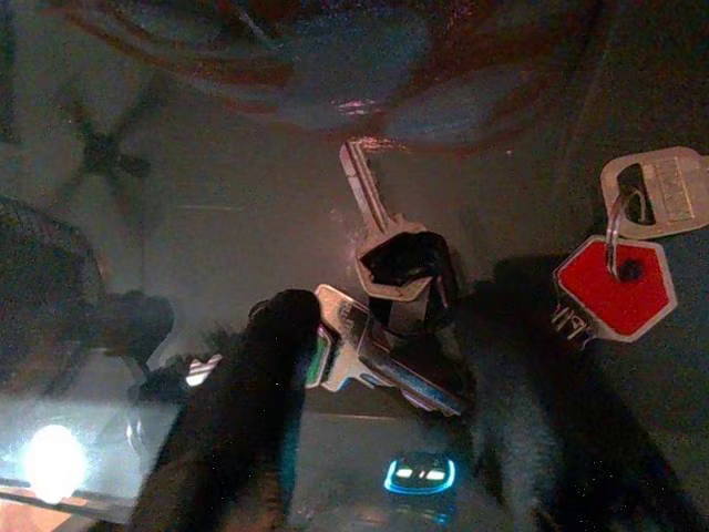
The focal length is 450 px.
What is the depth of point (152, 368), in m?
0.144
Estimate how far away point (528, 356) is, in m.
0.071
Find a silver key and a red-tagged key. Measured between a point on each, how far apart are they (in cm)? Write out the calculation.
Silver key: at (676, 172), depth ≈ 10.2 cm
Red-tagged key: at (626, 305), depth ≈ 10.4 cm
Offset across the image ≈ 3.2 cm
Depth offset = 10.4 - 10.2 = 0.2 cm
Distance = √(offset across the image² + depth offset²) = √(3.2² + 0.2²) = 3.2 cm
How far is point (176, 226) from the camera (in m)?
0.142
